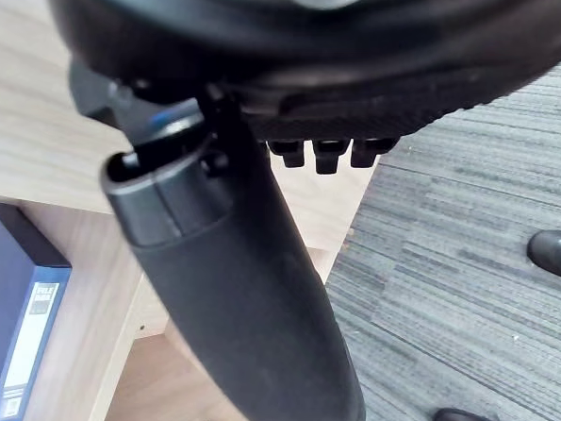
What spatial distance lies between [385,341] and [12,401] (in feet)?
1.885

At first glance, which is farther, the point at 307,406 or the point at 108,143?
the point at 108,143

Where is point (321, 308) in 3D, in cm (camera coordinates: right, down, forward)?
(1.0, 2.4, 7.1)

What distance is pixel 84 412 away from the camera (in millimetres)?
276

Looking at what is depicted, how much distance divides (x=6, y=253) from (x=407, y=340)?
64.0 centimetres

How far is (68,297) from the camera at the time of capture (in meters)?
0.324

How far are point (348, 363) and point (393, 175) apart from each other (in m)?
0.578

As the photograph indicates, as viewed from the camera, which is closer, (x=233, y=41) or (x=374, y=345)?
(x=233, y=41)

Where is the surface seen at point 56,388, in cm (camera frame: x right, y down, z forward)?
(-24.3, 19.3, 30.9)

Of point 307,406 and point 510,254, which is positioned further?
point 510,254

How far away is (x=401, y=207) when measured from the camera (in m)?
0.585

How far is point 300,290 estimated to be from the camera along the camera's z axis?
0.213ft

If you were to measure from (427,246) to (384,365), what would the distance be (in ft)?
0.815

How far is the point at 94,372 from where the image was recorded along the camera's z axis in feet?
0.910

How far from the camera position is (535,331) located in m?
0.449

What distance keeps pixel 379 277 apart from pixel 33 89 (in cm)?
58.8

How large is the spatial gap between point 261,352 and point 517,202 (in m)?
0.595

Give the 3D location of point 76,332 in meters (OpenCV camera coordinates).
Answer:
(-0.215, 0.129, 0.304)

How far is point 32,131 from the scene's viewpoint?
145 mm

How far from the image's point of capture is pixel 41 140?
149mm

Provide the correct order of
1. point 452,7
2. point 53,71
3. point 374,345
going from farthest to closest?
1. point 374,345
2. point 53,71
3. point 452,7

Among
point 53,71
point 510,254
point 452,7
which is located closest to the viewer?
point 452,7

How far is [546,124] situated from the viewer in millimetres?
480
